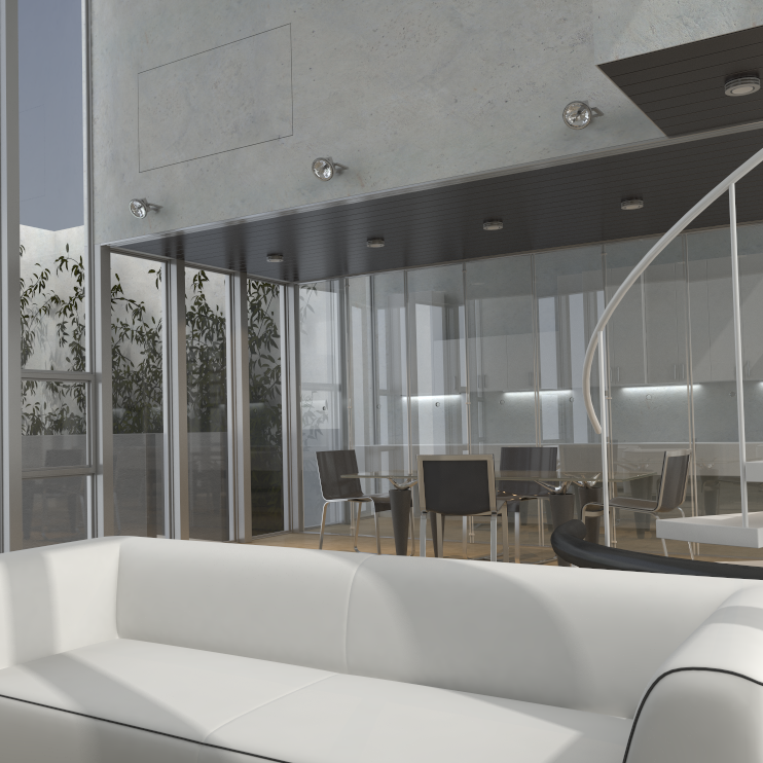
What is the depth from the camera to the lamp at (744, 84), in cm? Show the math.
Edge pixels: (724, 88), (760, 83)
Physical size parallel to the image plane ≈ 16.8 cm
Apparent size = √((760 - 724)² + (88 - 83)²) = 36 px
Focal length ≈ 910 px
Depth = focal length · physical size / apparent size = 910 · 16.8 / 36 = 424.7 cm
